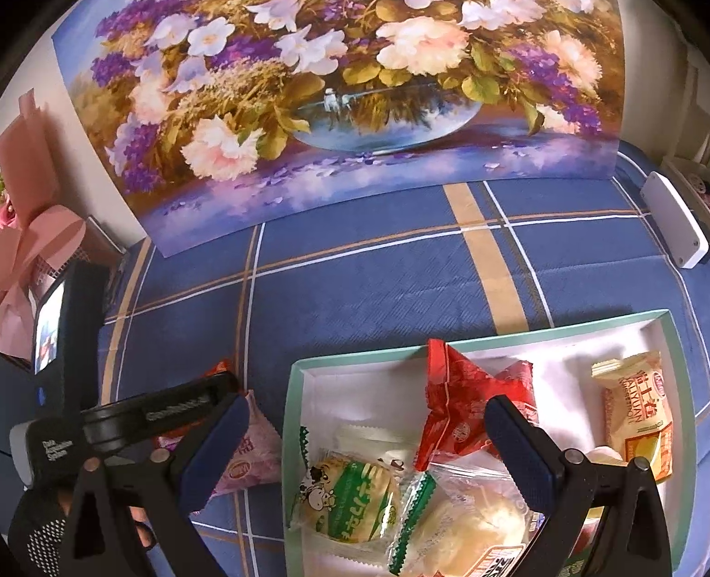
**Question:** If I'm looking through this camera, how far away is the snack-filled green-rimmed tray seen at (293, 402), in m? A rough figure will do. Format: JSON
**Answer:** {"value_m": 0.16}

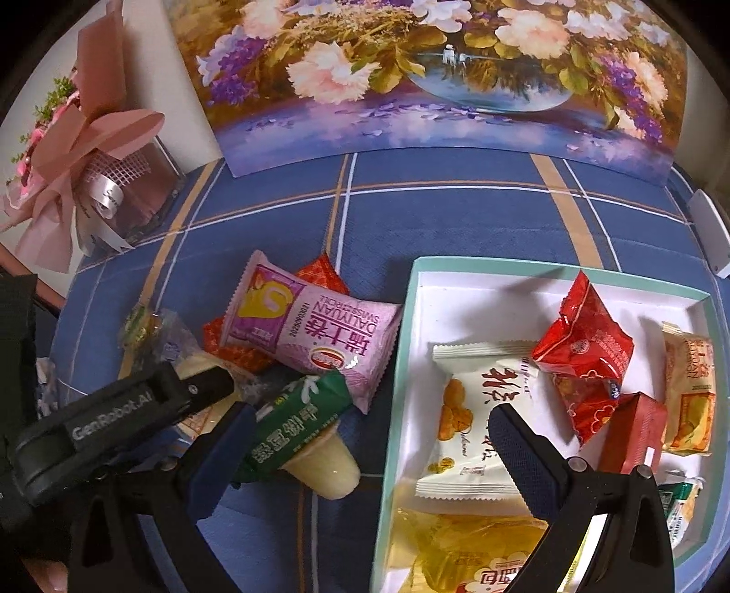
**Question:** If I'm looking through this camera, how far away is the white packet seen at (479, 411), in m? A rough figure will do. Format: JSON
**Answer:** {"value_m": 0.13}

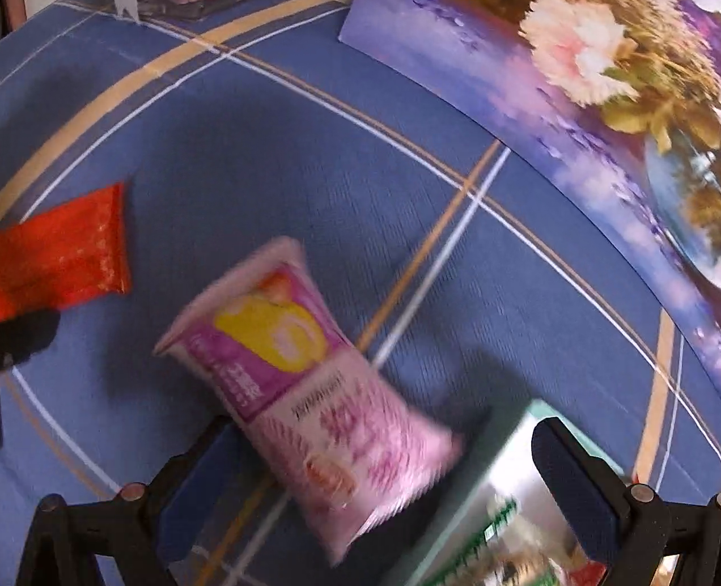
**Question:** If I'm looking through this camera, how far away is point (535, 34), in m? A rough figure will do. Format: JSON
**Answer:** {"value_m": 0.16}

